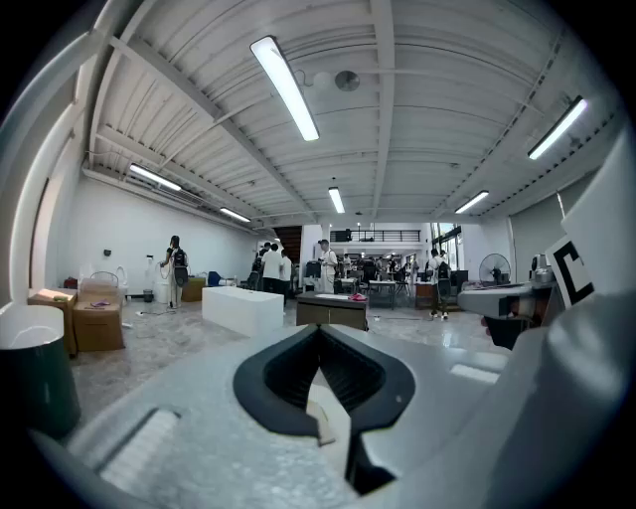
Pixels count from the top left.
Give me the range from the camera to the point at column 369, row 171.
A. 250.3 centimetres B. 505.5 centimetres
A.
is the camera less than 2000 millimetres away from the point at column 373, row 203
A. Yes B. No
B.
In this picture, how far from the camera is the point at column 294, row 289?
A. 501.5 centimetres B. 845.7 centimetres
A.
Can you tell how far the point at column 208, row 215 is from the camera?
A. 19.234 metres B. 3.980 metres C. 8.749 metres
B.
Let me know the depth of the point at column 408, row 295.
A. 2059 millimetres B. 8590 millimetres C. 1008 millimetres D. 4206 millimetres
D.
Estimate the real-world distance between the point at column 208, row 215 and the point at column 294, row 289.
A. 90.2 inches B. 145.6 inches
B.
